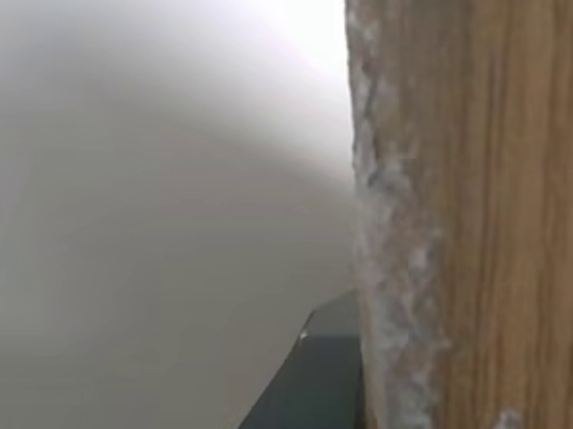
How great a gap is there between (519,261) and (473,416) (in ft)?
0.040

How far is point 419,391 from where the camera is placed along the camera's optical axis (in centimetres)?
5.6

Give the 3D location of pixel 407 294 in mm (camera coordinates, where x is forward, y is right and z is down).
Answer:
(56, 9, 6)

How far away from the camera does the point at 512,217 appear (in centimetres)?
5.3

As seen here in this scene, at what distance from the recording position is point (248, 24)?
17.9 centimetres

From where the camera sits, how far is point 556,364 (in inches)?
2.08

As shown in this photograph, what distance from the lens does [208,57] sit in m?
0.166

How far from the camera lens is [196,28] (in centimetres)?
16.9

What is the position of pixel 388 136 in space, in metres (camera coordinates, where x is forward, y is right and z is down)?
(0.056, 0.007, -0.006)

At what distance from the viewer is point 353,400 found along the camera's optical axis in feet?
0.222

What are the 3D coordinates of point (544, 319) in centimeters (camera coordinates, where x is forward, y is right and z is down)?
(5.3, 1.9, 0.8)

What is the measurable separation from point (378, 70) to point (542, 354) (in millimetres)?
24

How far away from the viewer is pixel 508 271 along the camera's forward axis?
0.053 metres

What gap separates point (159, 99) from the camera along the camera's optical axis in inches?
6.00
